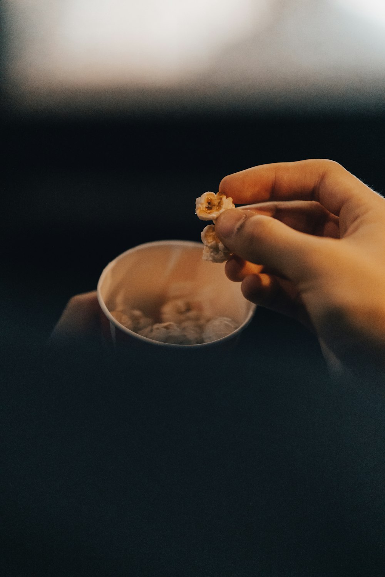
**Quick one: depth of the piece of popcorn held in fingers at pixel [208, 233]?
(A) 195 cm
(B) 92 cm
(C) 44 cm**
C

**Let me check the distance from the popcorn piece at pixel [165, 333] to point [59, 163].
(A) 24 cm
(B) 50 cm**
A

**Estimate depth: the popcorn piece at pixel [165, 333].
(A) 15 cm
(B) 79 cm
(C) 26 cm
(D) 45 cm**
D

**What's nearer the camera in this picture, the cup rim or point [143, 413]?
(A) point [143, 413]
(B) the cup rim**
B

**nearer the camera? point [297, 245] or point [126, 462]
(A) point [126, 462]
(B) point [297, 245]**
B

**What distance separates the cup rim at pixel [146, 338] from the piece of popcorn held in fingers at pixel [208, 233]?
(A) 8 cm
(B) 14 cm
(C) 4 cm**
A

